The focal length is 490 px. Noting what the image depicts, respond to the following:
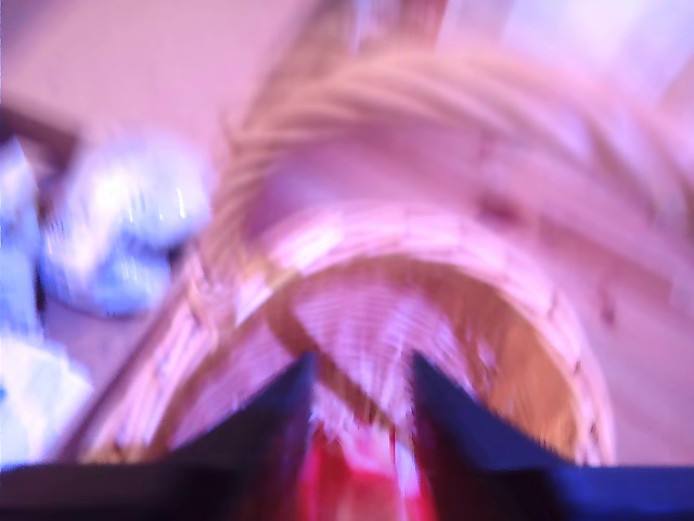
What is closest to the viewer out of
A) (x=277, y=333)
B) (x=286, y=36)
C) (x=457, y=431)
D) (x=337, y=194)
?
(x=457, y=431)

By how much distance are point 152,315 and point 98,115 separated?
125 millimetres

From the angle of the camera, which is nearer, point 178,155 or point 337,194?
point 178,155

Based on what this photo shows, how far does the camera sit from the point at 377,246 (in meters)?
0.23

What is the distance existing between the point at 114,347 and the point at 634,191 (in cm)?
42.6

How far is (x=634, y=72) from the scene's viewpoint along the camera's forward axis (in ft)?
1.57

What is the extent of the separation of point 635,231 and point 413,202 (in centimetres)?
18.7

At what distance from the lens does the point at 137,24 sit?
32.0 centimetres

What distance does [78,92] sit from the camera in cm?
30.2

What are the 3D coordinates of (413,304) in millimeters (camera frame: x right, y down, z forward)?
(34, 23, 279)

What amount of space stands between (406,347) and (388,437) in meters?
0.05

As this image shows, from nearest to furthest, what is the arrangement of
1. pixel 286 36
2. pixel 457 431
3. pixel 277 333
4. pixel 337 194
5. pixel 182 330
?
pixel 457 431
pixel 182 330
pixel 277 333
pixel 286 36
pixel 337 194

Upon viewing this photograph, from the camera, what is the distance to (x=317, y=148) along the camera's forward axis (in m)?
0.40

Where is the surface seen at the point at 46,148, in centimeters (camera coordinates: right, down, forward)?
(-20.2, -7.6, 32.4)

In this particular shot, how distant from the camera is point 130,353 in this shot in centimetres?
29.3

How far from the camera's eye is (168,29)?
0.32 meters

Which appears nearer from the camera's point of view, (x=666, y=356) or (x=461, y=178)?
(x=666, y=356)

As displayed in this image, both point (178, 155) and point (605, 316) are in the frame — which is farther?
point (605, 316)

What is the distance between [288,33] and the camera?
0.33m

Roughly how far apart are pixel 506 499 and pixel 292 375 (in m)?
0.06

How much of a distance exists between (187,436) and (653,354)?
0.31 meters

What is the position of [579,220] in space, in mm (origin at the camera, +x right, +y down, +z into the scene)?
(184, -35, 403)

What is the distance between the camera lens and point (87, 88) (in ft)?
1.00
